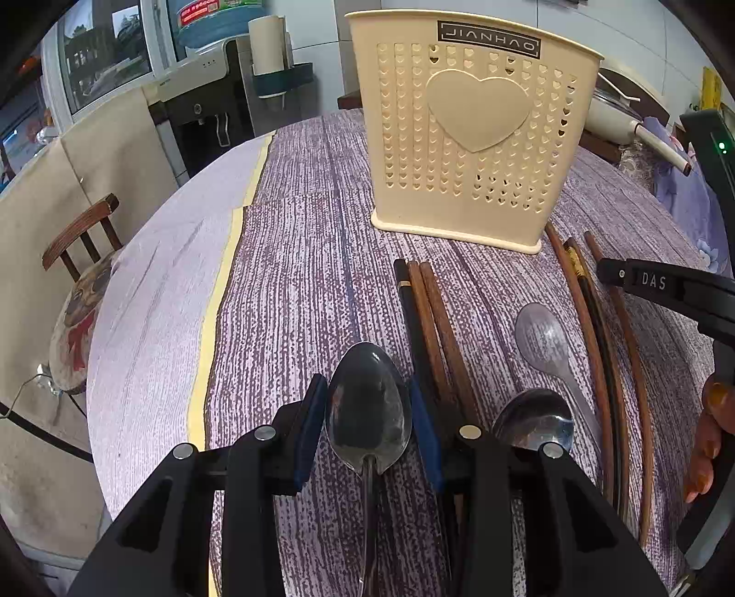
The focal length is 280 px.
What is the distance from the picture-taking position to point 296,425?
0.08 m

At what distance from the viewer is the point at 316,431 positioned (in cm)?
9.2

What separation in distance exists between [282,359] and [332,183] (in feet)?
0.60

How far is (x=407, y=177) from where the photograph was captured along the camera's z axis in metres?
0.17

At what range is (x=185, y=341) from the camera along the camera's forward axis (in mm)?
151

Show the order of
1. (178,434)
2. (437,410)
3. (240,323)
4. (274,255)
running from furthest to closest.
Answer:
(274,255)
(240,323)
(178,434)
(437,410)

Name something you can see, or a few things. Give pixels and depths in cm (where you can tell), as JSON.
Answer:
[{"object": "wooden chair", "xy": [78, 239]}, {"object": "cream utensil holder", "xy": [472, 137], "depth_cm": 12.9}, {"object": "water dispenser", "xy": [201, 96]}, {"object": "metal spoon", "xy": [368, 409], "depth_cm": 10.4}]

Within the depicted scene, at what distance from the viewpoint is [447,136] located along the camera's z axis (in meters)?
0.14

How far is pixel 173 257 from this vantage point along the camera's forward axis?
0.669 ft

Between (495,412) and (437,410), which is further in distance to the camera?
(495,412)

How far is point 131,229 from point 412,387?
908 millimetres

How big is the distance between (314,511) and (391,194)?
18.7cm

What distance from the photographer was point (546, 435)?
8.8cm

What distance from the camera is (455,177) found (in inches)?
6.13

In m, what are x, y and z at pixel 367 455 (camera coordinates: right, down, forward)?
(0.000, 0.057, 0.099)

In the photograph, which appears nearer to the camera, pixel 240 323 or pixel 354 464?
pixel 354 464

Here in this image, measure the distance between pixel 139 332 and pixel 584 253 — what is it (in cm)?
35.6

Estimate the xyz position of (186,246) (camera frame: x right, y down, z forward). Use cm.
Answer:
(-16.2, -5.5, 21.0)
